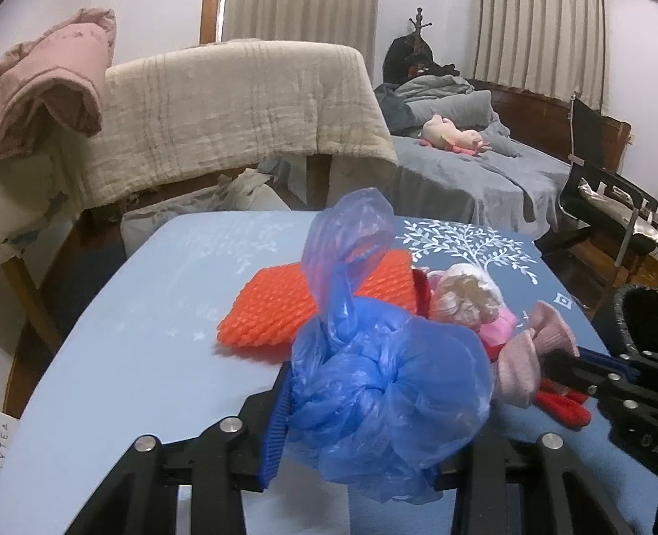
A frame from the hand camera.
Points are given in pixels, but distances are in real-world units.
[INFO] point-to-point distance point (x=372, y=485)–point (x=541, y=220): 54.3 inches
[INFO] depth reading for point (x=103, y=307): 9.9 inches
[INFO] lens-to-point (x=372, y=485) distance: 2.7 inches
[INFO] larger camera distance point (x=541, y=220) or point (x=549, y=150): Point (x=549, y=150)
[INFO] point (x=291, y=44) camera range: 19.5 inches
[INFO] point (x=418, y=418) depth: 2.7 inches
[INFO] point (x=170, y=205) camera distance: 69.1 inches
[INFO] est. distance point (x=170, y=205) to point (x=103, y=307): 69.8 inches
